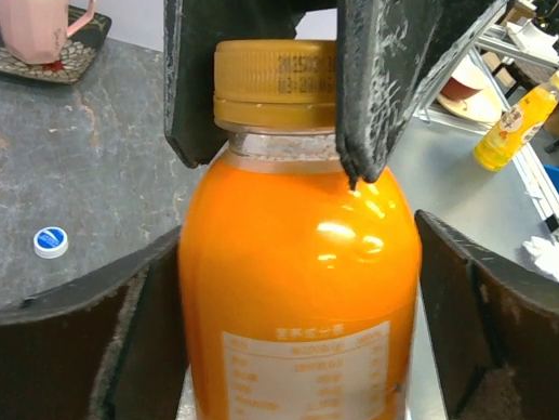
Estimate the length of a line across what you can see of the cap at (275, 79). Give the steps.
Actual size ~ 1.7 cm
Edges: (275, 40), (275, 127)
Apparent size = 127 - 40 = 87 px
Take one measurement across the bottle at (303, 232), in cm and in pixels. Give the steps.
Actual size ~ 5.4 cm
Edges: (182, 232), (416, 232)
Apparent size = 416 - 182 = 234 px
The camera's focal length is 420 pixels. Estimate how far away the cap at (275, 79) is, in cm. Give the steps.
Distance = focal length * actual size / apparent size = 420 * 1.7 / 87 = 8.2 cm
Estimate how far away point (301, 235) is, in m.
0.08
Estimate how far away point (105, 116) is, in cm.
58.9
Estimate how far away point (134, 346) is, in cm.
8.1
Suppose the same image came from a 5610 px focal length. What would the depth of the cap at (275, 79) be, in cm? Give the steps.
Distance = focal length * actual size / apparent size = 5610 * 1.7 / 87 = 109.6 cm
